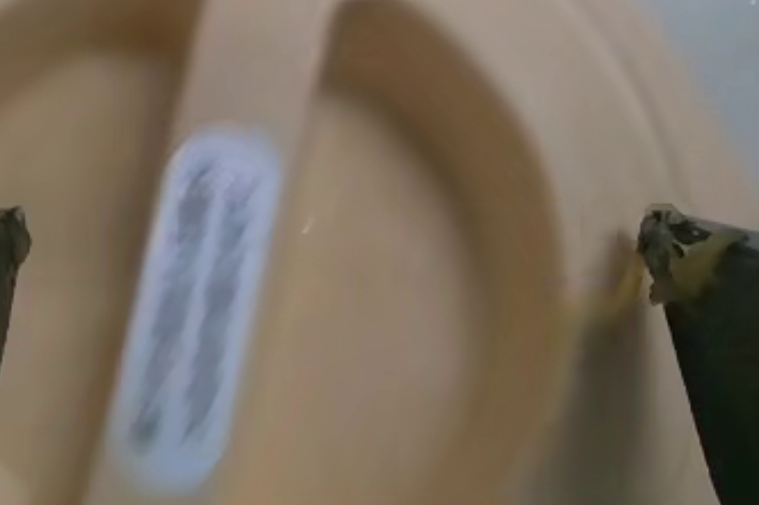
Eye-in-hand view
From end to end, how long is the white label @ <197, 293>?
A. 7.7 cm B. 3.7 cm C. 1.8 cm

B. 3.7 cm

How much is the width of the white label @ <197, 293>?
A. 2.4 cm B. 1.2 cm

B. 1.2 cm

